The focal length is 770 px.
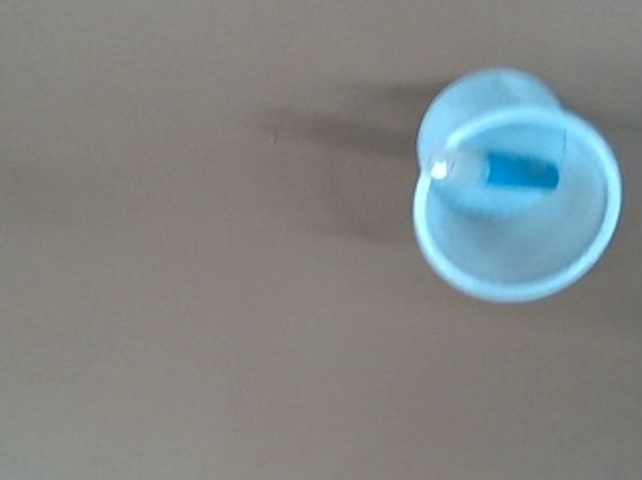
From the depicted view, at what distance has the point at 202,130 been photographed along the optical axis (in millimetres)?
438

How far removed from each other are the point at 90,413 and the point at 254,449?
11.5 cm

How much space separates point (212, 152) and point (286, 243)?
0.069 meters

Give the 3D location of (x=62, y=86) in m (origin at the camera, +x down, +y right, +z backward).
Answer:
(-0.085, -0.143, -0.433)

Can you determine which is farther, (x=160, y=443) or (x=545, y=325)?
(x=160, y=443)

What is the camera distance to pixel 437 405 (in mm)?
500

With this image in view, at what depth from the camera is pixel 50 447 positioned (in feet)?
1.760

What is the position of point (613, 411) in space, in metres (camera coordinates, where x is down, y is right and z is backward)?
(0.111, 0.190, -0.493)

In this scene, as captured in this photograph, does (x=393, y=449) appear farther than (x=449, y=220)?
Yes

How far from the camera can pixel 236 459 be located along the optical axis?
53.0 centimetres

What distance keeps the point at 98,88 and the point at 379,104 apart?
0.155 meters

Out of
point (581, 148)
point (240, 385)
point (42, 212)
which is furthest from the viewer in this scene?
point (240, 385)

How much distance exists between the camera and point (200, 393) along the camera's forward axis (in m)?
0.509

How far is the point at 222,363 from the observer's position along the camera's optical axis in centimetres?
49.8

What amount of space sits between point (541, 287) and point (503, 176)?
85 mm

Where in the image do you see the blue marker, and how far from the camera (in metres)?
[521, 170], 0.424 metres

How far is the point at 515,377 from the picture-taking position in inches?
19.21

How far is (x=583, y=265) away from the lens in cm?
35.5
